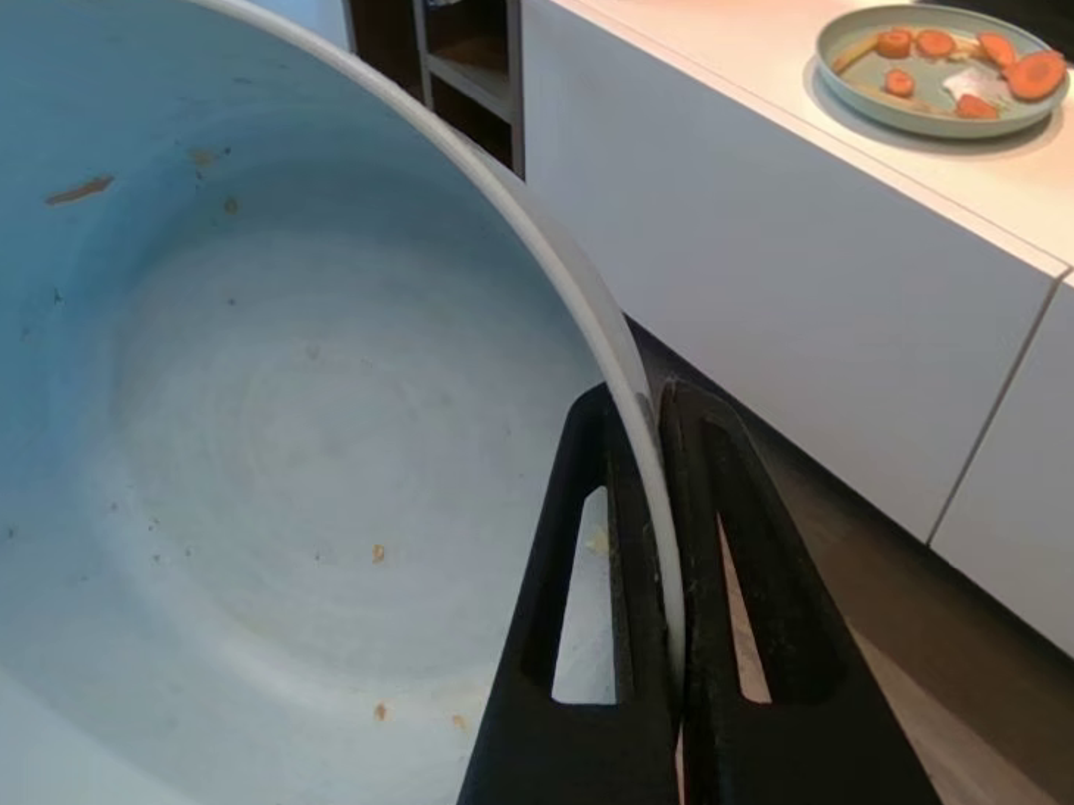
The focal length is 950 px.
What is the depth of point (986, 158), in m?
0.703
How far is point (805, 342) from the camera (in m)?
0.842
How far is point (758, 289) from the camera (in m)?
0.862
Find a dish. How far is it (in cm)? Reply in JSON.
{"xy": [955, 50], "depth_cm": 78.7}
